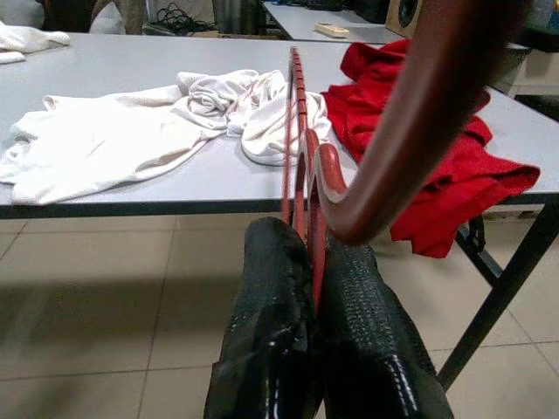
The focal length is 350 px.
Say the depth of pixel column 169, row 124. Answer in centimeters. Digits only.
39.7
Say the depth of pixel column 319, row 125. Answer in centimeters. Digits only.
41.6
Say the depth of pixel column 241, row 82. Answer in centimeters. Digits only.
45.5
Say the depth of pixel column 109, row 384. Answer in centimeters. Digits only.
86.1
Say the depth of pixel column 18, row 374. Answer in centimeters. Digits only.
86.5
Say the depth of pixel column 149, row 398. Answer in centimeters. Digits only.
85.2
